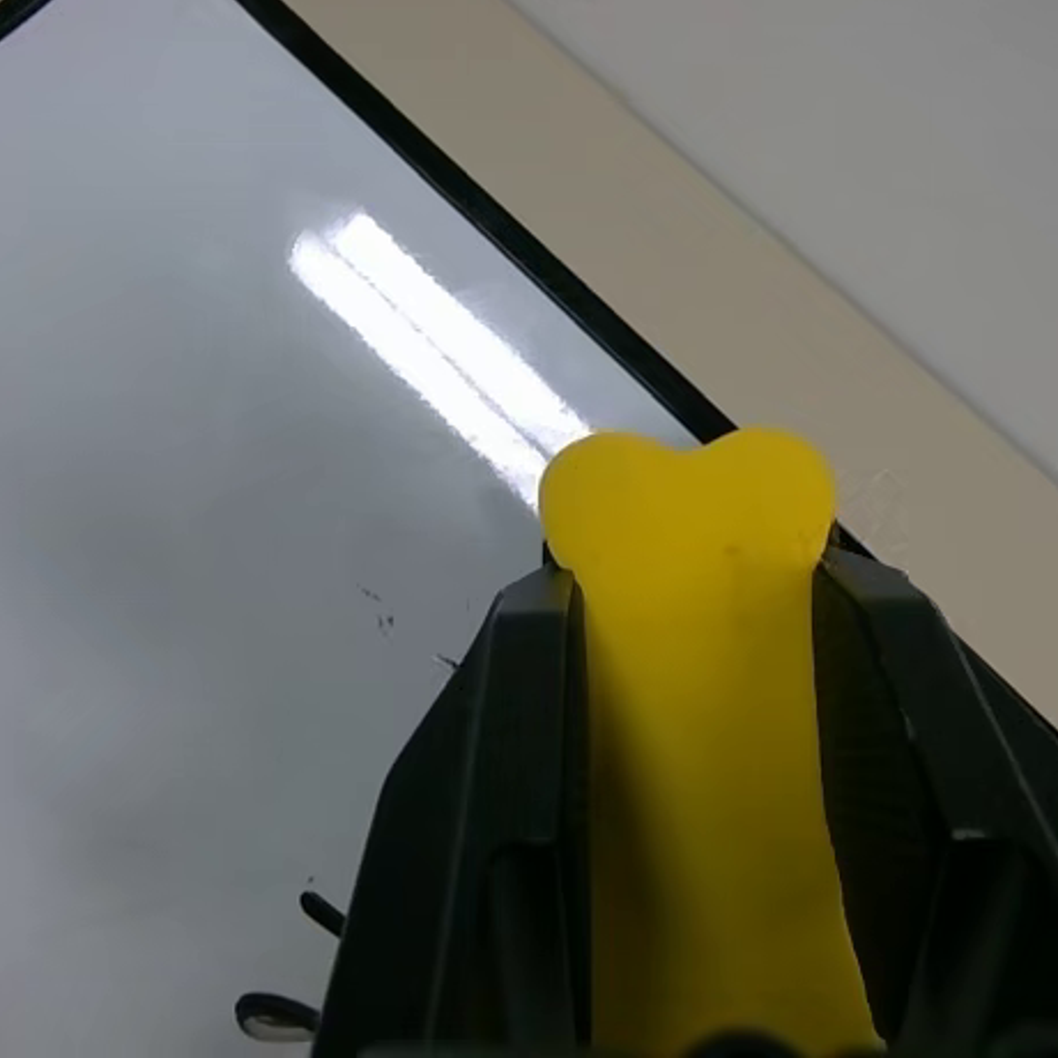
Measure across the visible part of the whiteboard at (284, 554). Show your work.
True size ≈ 12.8 cm
Endpoints: (284, 51), (284, 992)
Size in the image = 992 − 51 = 941 px
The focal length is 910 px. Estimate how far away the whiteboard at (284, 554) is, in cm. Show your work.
Depth = focal length × true size ÷ size in the image = 910 × 12.8 ÷ 941 = 12.4 cm
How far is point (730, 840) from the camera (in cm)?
8.7
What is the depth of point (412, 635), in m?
0.118
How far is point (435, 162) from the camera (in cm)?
12.9
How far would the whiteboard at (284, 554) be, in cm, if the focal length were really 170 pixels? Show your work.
Depth = focal length × true size ÷ size in the image = 170 × 12.8 ÷ 941 = 2.3 cm
